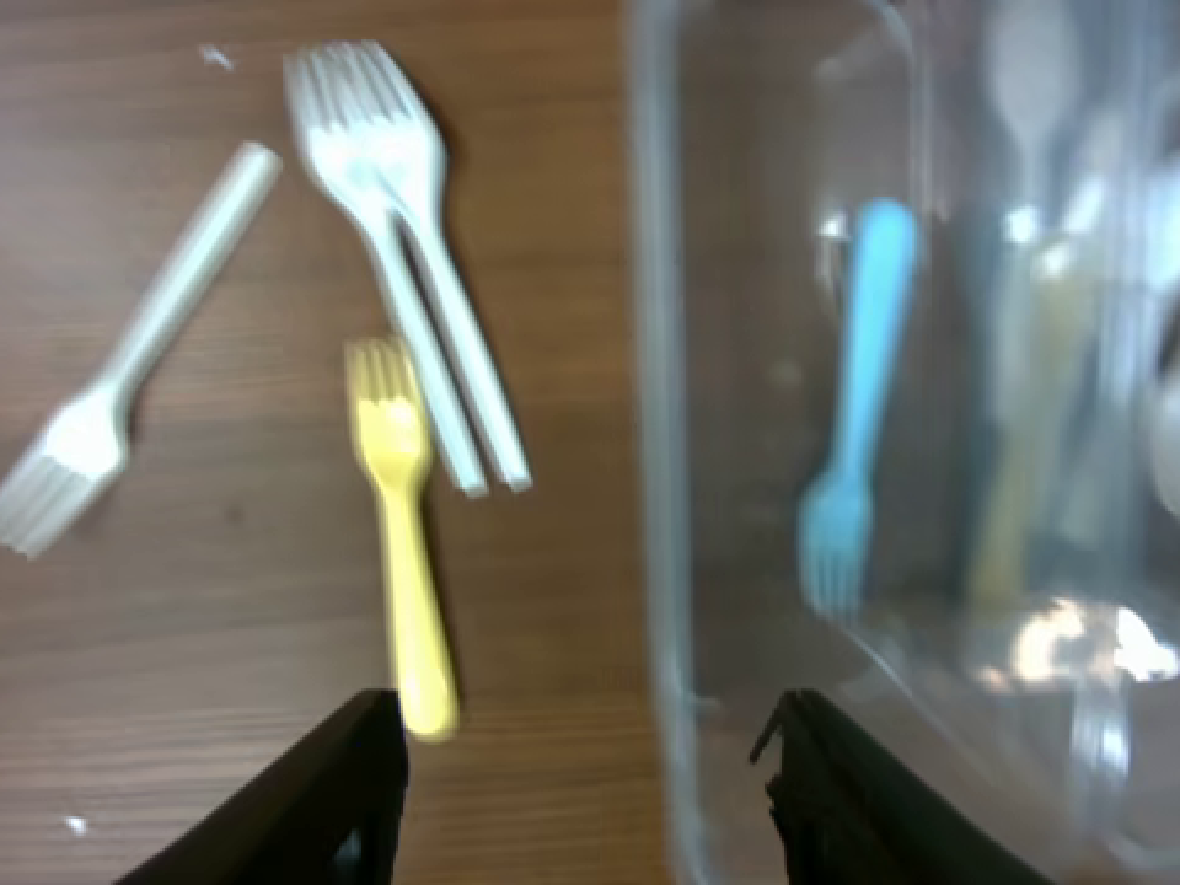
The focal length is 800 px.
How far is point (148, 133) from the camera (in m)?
0.279
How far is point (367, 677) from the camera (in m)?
0.321
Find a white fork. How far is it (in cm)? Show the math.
Pixel: (74, 458)
Opposite edges: (11, 546), (275, 178)
Span in pixels = √((275 - 11)² + (546 - 178)²) = 453 px
Real span ≈ 17.1 cm
Depth = focal length × real span / span in pixels = 800 × 17.1 / 453 = 30.2 cm
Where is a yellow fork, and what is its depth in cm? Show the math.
Pixel: (382, 382)
Opposite edges: (375, 339), (442, 737)
Span in pixels = √((442 - 375)² + (737 - 339)²) = 404 px
Real span ≈ 16.0 cm
Depth = focal length × real span / span in pixels = 800 × 16.0 / 404 = 31.7 cm
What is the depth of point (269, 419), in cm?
29.9
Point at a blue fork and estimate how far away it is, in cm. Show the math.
Pixel: (834, 507)
Opposite edges: (820, 612), (888, 202)
Span in pixels = √((888 - 820)² + (612 - 202)²) = 416 px
Real span ≈ 16.7 cm
Depth = focal length × real span / span in pixels = 800 × 16.7 / 416 = 32.1 cm
